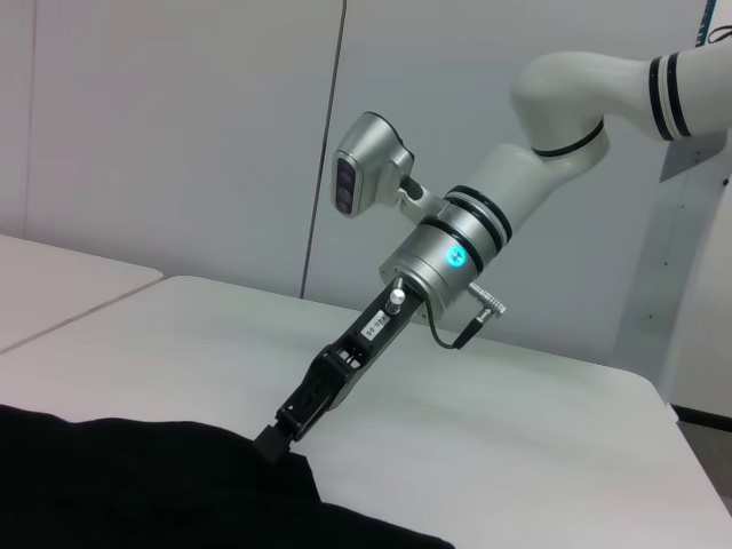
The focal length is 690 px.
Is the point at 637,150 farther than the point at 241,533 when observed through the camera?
Yes

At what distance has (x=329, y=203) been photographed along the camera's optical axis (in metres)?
0.85

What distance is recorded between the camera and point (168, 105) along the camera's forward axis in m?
0.84

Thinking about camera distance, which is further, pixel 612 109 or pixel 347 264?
pixel 347 264

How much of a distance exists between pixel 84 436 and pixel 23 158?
1.863 ft

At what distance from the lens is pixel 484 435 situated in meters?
0.57

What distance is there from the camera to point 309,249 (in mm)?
869

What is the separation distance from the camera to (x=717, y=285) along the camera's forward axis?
6.733 ft

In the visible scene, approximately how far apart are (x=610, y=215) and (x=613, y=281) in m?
0.08

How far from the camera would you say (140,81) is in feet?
2.76

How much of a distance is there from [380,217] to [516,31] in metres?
0.26

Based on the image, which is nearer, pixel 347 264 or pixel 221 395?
pixel 221 395

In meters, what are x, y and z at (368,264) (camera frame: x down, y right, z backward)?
(-0.017, 0.013, -0.863)

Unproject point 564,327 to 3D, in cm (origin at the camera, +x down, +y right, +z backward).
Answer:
(6.0, 24.7, -83.8)

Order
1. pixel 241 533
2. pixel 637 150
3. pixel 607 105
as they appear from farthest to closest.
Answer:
1. pixel 637 150
2. pixel 607 105
3. pixel 241 533

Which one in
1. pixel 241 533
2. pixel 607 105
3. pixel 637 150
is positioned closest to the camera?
pixel 241 533

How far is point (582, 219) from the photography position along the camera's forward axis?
806 millimetres

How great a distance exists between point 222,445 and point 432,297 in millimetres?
167

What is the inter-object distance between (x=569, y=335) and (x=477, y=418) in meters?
0.29

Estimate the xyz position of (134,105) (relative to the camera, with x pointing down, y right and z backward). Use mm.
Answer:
(-209, -271, -850)

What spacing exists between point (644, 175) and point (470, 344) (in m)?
0.27

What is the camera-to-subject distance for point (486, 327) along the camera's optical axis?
846 millimetres

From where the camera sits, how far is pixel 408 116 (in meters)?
0.81
